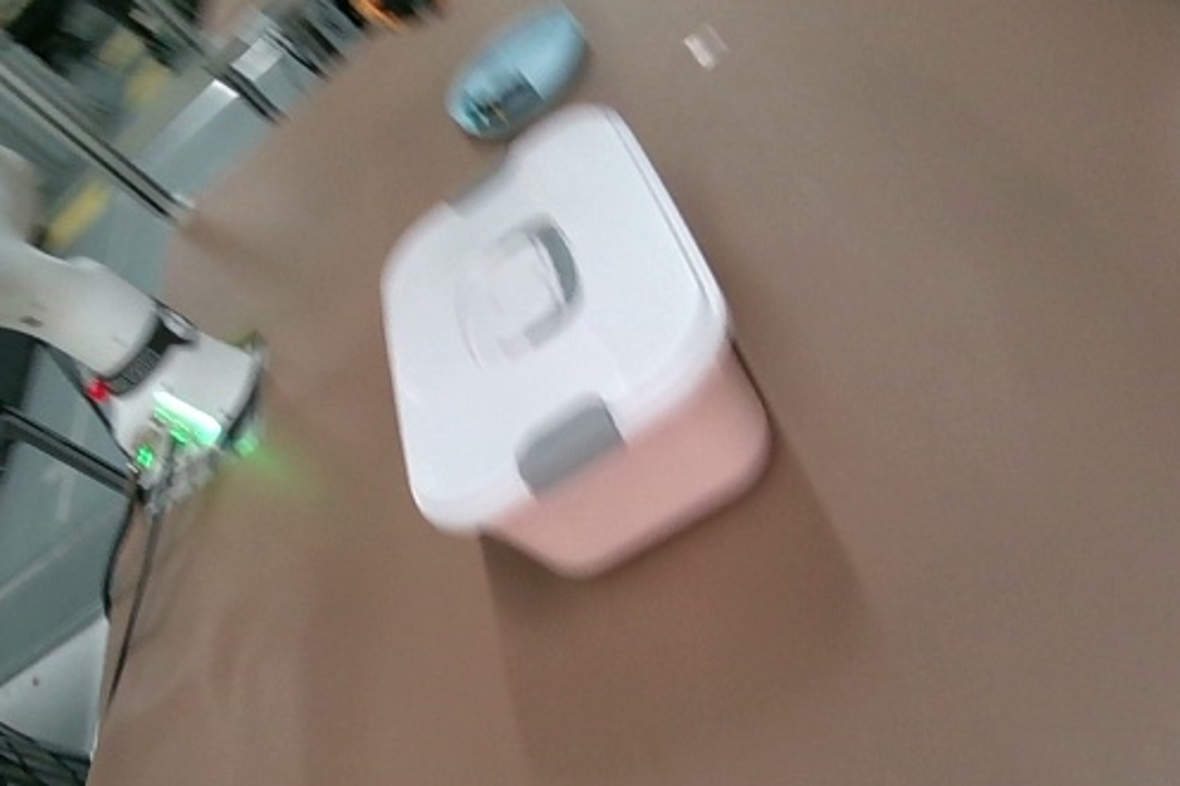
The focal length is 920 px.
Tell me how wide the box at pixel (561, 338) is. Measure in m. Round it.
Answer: 0.23 m
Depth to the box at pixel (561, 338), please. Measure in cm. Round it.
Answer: 60 cm
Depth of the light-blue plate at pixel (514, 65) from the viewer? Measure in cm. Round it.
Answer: 110 cm
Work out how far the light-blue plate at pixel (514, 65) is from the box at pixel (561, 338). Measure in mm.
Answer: 658 mm
